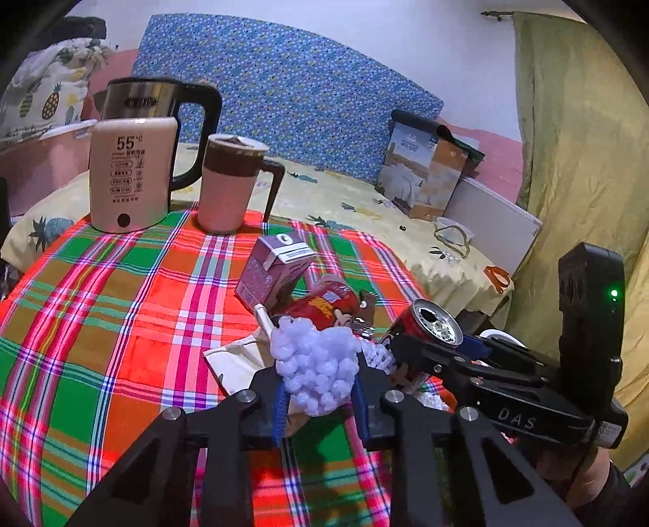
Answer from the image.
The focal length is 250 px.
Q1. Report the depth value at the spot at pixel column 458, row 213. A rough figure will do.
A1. 134 cm

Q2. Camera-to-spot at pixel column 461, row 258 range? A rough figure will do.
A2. 96 cm

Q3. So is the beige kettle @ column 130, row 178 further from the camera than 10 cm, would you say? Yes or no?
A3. Yes

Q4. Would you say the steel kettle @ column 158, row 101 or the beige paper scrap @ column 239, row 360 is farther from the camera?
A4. The steel kettle

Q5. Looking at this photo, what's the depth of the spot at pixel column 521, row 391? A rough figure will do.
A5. 8 cm

